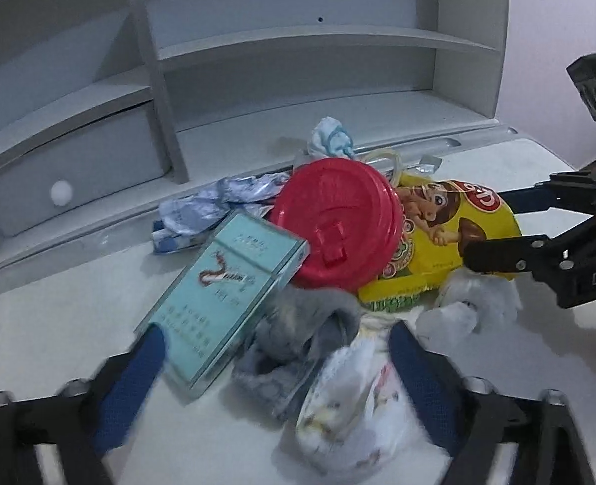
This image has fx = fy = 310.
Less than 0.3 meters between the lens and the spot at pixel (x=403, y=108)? no
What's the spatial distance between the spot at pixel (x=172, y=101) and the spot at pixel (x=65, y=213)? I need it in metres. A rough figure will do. 0.20 meters
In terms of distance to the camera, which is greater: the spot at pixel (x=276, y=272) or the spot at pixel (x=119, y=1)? the spot at pixel (x=119, y=1)
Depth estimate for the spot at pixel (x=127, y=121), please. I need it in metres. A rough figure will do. 0.23 meters
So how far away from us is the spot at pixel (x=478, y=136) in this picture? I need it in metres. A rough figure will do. 0.35 meters
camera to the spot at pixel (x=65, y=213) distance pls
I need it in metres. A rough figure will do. 0.25 meters
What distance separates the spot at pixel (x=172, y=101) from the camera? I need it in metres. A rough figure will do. 0.34 meters
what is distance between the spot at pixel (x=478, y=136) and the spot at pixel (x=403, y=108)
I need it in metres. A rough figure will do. 0.12 meters
